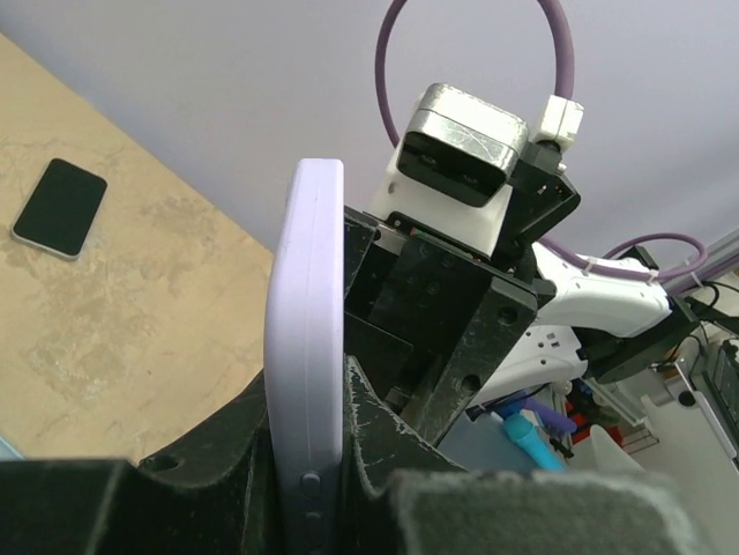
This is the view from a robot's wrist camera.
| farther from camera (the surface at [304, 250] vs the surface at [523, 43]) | the surface at [523, 43] |
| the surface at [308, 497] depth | 85 mm |
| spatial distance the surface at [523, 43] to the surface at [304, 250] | 633 mm |
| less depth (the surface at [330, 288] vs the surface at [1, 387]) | the surface at [330, 288] |
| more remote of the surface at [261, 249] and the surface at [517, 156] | the surface at [261, 249] |
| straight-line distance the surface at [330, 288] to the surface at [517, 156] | 125 mm |
